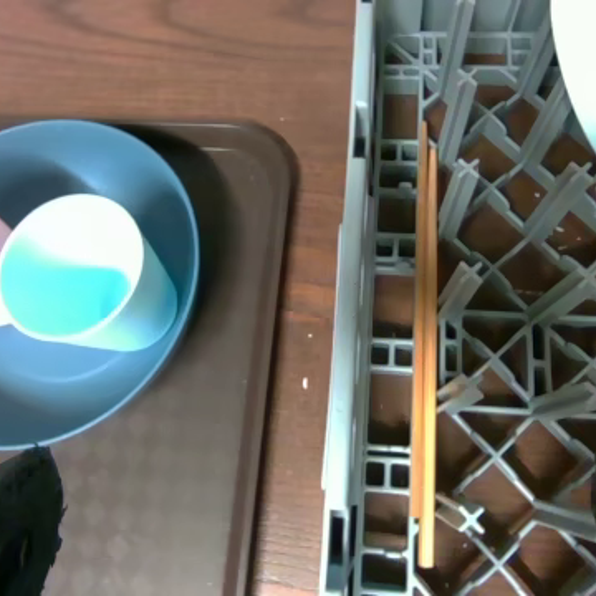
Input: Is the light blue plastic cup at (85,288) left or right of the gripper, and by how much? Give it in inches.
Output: 5.4 inches to the left
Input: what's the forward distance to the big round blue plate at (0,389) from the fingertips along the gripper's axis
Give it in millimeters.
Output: 205 millimeters
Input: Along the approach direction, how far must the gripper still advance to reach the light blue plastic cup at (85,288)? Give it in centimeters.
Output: 22.0 centimeters
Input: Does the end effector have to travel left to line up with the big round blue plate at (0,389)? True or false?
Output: true
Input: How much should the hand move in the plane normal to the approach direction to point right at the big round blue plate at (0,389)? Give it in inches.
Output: 7.7 inches to the left, then 4.7 inches down
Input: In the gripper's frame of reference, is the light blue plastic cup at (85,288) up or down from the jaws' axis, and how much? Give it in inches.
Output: 2.3 inches down
